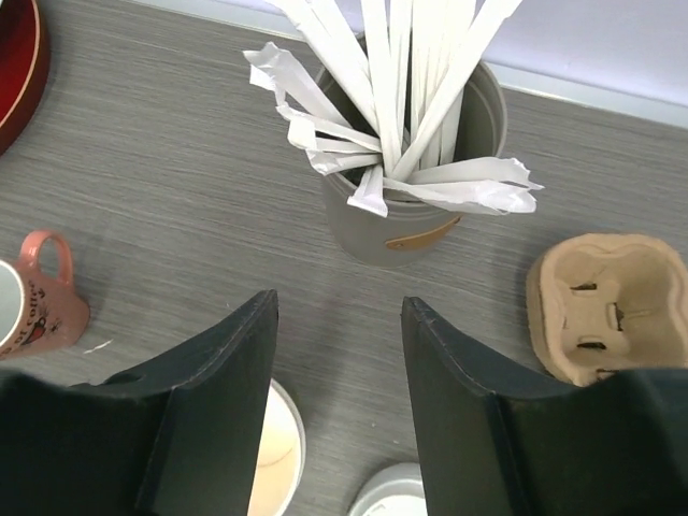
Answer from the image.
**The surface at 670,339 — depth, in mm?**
~283mm

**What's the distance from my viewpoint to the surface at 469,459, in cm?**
~7.0cm

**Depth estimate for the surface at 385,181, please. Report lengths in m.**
~0.212m

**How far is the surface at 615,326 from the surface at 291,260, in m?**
~0.259m

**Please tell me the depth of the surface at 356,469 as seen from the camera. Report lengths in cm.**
~32.2cm

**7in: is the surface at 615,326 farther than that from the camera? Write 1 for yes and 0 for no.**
1

